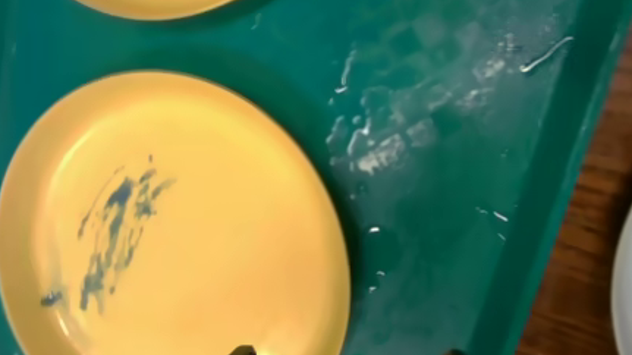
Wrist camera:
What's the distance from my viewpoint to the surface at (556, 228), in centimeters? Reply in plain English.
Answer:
The surface at (556, 228) sits about 18.4 centimeters away.
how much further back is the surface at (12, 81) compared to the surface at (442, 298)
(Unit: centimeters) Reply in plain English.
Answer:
Roughly 5.4 centimeters.
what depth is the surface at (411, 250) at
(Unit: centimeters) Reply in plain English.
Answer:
Around 21.3 centimeters.
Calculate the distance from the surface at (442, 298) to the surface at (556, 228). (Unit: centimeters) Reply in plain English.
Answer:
Roughly 5.9 centimeters in a straight line.
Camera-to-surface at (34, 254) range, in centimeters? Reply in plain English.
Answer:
26.1 centimeters.
